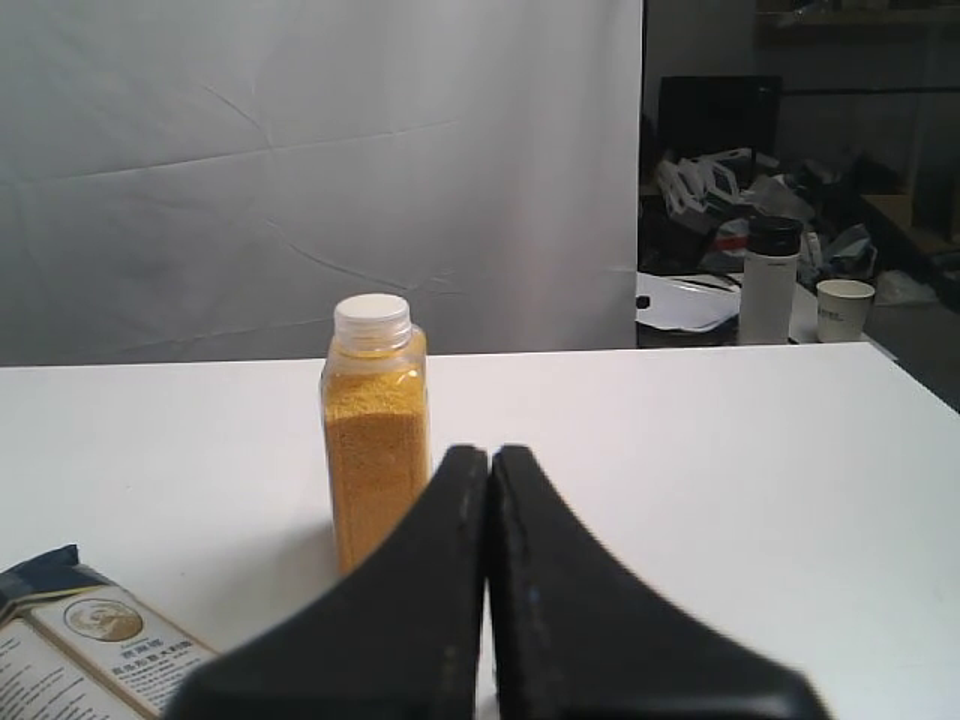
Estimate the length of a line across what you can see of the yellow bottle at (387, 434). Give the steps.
Physical size: about 5.3 cm
Edges: (325, 436), (428, 433)
Apparent size = sqrt((428 - 325)^2 + (436 - 433)^2) = 103 px
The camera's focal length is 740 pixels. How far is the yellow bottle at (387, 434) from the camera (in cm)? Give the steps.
Distance from the camera = focal length * physical size / apparent size = 740 * 5.3 / 103 = 38.1 cm
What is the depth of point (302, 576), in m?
0.435
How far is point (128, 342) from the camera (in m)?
1.060
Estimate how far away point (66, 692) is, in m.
0.331
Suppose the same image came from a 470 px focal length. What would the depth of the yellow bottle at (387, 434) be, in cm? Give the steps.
Distance from the camera = focal length * physical size / apparent size = 470 * 5.3 / 103 = 24.2 cm
